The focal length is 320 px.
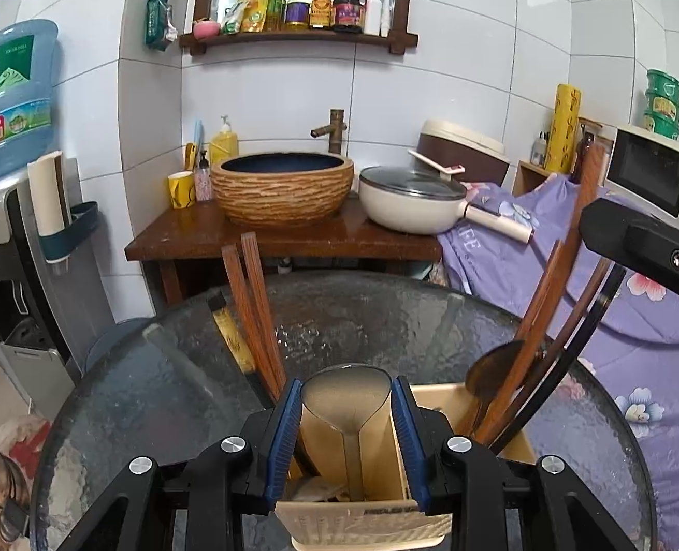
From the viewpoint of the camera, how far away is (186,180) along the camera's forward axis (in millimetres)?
891

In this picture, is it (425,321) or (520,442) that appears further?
(425,321)

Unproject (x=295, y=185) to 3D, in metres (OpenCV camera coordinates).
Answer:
(-0.096, -0.200, 0.681)

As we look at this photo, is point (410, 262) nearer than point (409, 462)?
No

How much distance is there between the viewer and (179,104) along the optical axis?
34.89 inches

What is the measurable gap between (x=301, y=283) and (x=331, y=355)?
0.603ft

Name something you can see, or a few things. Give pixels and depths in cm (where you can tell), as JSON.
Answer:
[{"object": "beige slotted plastic utensil caddy", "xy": [370, 527], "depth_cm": 13.7}, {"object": "round glass table", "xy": [142, 421]}, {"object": "purple cloth", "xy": [473, 255], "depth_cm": 73.8}, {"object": "steel spoon", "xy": [346, 400], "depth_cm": 12.3}, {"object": "chopsticks", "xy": [250, 312], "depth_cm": 14.1}]

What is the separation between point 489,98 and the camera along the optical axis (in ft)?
3.169

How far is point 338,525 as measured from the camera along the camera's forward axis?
0.429 feet

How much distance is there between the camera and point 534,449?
0.276 metres

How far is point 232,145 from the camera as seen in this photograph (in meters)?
0.964

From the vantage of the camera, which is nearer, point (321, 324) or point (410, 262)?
point (321, 324)

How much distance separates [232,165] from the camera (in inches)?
33.99

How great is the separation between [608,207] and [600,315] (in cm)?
7.6

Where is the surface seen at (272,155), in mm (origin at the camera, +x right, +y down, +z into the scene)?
(-215, -387, 960)

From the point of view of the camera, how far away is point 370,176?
77.0 centimetres

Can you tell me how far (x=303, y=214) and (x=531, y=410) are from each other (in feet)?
2.186

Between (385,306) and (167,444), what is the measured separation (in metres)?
0.382
